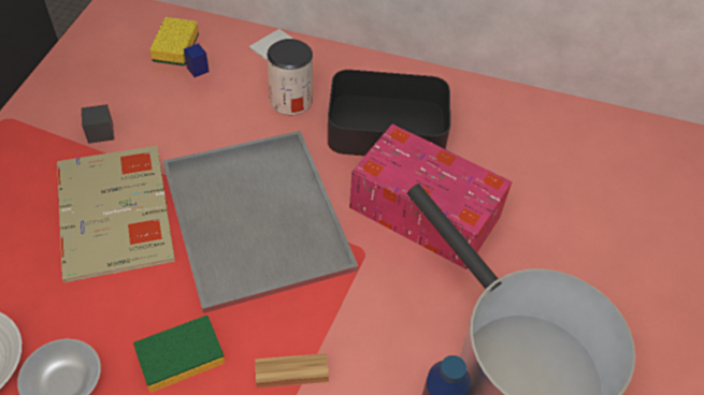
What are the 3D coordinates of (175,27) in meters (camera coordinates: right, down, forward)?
(-0.317, -0.307, 1.336)

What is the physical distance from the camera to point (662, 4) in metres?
1.139

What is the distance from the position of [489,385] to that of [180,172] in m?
0.591

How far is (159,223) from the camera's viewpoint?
3.567 feet

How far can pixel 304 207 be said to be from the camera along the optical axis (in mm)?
1126

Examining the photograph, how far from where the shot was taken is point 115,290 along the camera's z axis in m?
1.024

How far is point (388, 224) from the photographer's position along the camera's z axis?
1.104 meters

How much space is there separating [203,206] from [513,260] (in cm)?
47.4

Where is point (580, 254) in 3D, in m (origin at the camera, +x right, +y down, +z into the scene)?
(0.345, 0.087, 1.097)

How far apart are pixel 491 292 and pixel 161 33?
30.28 inches

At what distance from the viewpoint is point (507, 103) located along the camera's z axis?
1.296 metres

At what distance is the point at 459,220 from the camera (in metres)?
1.017

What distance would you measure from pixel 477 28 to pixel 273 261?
0.548 metres

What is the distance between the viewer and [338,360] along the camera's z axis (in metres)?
0.972

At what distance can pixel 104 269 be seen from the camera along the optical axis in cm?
103.3

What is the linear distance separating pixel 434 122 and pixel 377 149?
0.199m

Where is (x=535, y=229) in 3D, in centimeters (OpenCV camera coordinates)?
(28.4, 4.9, 112.4)
